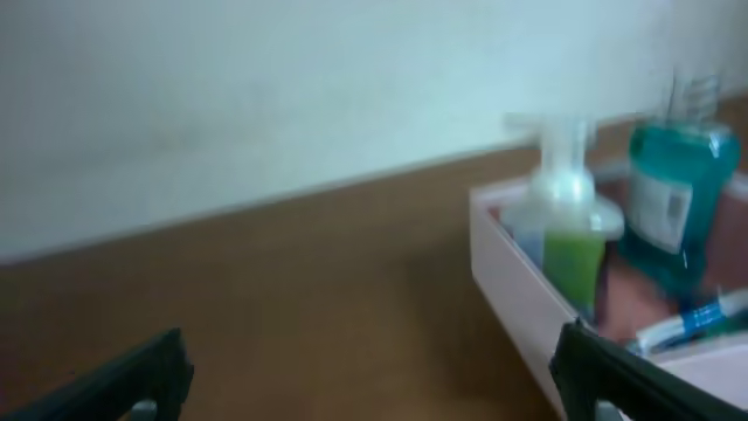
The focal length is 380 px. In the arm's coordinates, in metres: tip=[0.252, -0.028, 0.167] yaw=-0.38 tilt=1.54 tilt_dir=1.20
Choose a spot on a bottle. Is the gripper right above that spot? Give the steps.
Bottle: pixel (684, 150)
Where the gripper would land: below the picture
Offset right in the picture ≈ 0.224 m
Offset up in the picture ≈ 0.200 m
Picture right, in the arm's axes = (cos(yaw), sin(yaw)) = (cos(-0.38), sin(-0.38)) = (0.929, -0.371)
Picture up, in the arm's axes = (-sin(yaw), cos(yaw)) = (0.371, 0.929)
Move = offset right * picture right + offset up * picture up = 0.224 * (0.929, -0.371) + 0.200 * (0.371, 0.929) = (0.282, 0.103) m
Goal = tip + move = (0.252, -0.028) + (0.282, 0.103) = (0.534, 0.075) m
Length of the move = sqrt(0.282^2 + 0.103^2) = 0.300 m
Lined up (within 0.02 m)? 0.300 >= 0.02, so no
